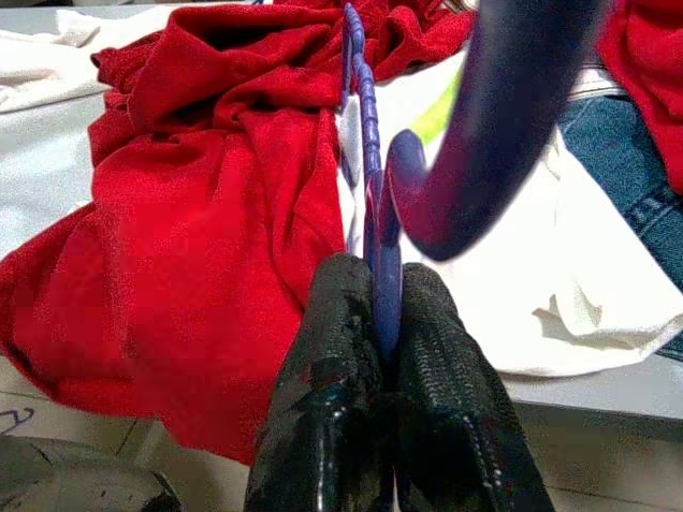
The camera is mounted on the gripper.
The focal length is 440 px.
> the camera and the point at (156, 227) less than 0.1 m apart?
no
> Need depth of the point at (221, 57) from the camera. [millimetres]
That's 201 mm.
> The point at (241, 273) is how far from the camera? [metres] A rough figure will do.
Roughly 0.16 m from the viewpoint.
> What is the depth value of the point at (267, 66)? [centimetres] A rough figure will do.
Close to 22 cm.
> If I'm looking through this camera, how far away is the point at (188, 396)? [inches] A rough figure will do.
Close to 6 in.
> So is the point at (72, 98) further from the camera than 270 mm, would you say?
yes
